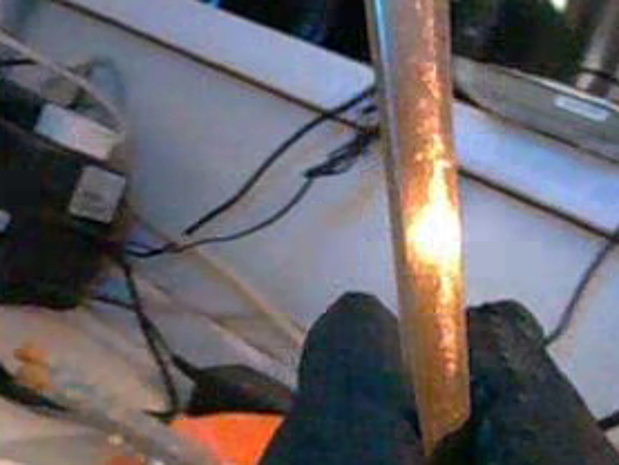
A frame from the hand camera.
Input: please estimate depth for the thin brown wooden stick at x=396, y=10
Use centimeters. A rough figure will do.
Output: Approx. 8 cm.
Input: Camera distance of the point at x=260, y=276? Use centimeters. A rough figure will do.
Output: Approx. 62 cm.
Input: camera to the point at x=499, y=213 distance pls
Use centimeters. A rough figure will do.
Output: Approx. 55 cm.
Input: please estimate depth for the point at x=246, y=117
Use centimeters. A rough figure will do.
Output: Approx. 66 cm.
Input: Ranking the point at x=450, y=459 and the point at x=139, y=331 by distance from the camera, which comes out farther?
Output: The point at x=139, y=331.
Input: Compute the norm of the vector from the thin brown wooden stick at x=396, y=10 to the point at x=597, y=108. Use centimeters. A rough figure will do.
Output: Approx. 41 cm.
Input: What's the depth of the point at x=597, y=108 in this frame? Use centimeters. A rough figure will do.
Output: Approx. 46 cm.
Input: What depth does the camera see the point at x=474, y=311 at? Use centimeters. A rough figure will do.
Output: Approx. 9 cm.
